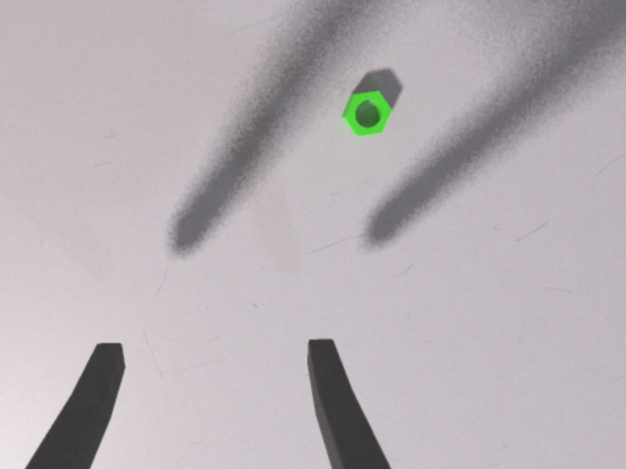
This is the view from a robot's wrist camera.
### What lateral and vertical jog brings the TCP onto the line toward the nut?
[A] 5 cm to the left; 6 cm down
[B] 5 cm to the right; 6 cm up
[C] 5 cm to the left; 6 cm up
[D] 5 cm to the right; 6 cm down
B

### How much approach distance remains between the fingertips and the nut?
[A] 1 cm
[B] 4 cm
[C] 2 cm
B

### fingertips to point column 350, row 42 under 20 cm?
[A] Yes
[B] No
A

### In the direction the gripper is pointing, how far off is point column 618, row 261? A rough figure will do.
4 cm

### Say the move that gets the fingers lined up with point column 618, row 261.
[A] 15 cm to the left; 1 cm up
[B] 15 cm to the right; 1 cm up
B

